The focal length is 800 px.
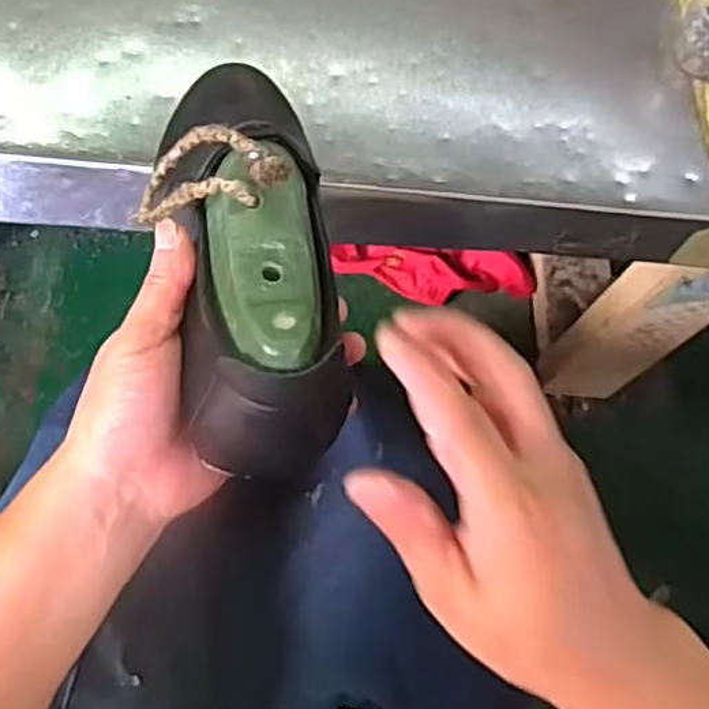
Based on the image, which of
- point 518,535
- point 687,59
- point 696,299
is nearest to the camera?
point 518,535

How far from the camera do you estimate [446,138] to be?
519mm

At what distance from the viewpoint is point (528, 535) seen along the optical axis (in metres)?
0.30

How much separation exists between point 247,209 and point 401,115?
218 mm

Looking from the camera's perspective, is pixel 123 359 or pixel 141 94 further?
pixel 141 94

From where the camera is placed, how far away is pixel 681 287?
0.85m

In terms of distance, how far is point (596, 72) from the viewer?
55.2 centimetres

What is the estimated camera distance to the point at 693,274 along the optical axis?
837 mm

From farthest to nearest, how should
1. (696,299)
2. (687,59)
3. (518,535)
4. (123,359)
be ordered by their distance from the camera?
(696,299)
(687,59)
(123,359)
(518,535)

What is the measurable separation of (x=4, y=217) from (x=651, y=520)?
1.08 metres

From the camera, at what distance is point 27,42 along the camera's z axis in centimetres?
49.6

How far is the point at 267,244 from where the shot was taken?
0.33 m

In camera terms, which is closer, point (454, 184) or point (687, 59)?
point (454, 184)

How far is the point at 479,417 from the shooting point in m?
0.30

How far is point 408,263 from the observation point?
123.4 centimetres

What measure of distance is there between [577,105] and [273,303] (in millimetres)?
323

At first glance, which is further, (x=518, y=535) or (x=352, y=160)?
(x=352, y=160)

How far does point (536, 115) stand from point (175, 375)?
0.32m

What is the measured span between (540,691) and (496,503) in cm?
7.4

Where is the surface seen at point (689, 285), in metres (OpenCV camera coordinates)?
(0.328, -0.075, 0.849)

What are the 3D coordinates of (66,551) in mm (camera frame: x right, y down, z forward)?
(-124, 83, 339)

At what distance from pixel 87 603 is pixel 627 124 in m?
0.44

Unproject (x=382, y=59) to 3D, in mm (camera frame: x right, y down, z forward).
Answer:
(19, -204, 533)
